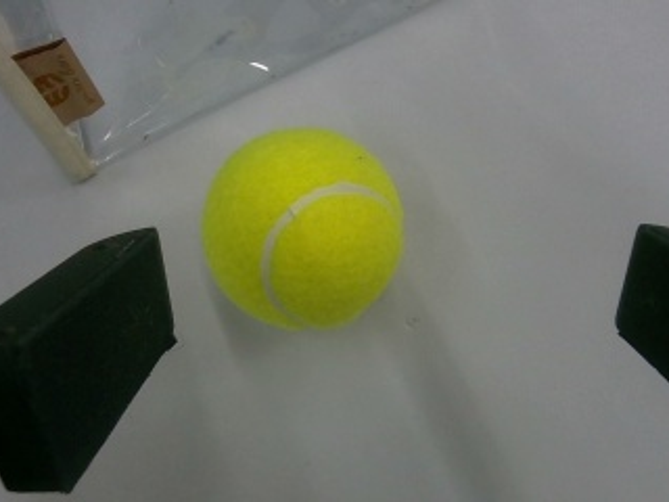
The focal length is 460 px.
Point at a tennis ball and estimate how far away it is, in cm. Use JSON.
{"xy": [302, 216], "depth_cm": 12.4}
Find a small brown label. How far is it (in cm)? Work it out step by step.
Position in the image: (53, 67)
Endpoints: (39, 49), (83, 115)
Size in pixels = √((83 - 39)² + (115 - 49)²) = 79 px
True size ≈ 2.8 cm
Distance from the camera = focal length × true size / size in pixels = 460 × 2.8 / 79 = 16.3 cm
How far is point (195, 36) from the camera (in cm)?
22.4
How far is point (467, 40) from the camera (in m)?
0.227
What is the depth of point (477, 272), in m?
0.186
